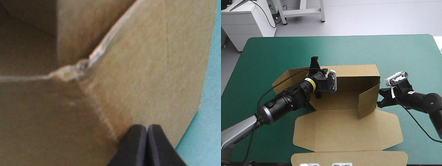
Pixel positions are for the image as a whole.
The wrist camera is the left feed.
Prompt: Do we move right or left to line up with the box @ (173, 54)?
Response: right

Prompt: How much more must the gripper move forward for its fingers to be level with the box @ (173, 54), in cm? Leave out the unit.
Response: 3.3

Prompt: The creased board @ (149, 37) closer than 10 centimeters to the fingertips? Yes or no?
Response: yes

